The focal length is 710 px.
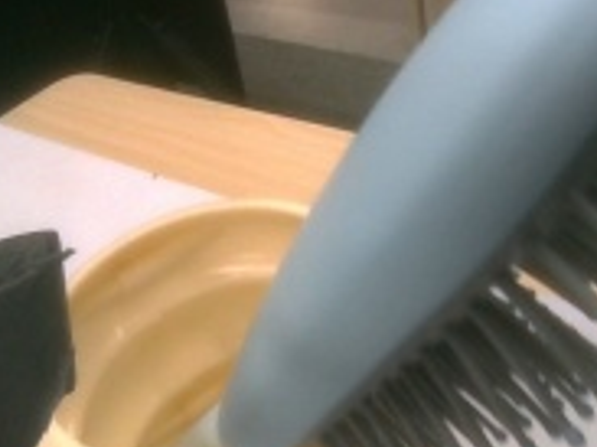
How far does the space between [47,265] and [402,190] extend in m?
0.04

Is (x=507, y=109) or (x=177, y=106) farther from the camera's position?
(x=177, y=106)

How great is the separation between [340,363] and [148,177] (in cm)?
33.1

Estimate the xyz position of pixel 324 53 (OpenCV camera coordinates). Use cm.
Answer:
(7.1, -43.9, 182.7)

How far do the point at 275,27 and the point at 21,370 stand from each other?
1.95 metres

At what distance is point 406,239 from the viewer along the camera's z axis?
67mm

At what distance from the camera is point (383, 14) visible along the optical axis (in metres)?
1.86

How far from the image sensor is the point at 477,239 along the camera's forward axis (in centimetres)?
6.5

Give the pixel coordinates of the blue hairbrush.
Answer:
(494, 138)

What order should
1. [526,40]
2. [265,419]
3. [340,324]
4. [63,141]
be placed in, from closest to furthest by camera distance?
[526,40]
[340,324]
[265,419]
[63,141]

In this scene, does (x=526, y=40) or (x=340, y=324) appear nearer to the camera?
(x=526, y=40)

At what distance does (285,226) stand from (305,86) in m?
1.57

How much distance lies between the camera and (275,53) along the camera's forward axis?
1.90 meters

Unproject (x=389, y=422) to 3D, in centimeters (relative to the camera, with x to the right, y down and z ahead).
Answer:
(1.4, 2.9, 10.3)

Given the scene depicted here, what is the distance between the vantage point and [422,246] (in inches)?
2.63

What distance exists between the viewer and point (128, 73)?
5.092ft

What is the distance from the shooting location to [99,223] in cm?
37.1

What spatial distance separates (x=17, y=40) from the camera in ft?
4.42
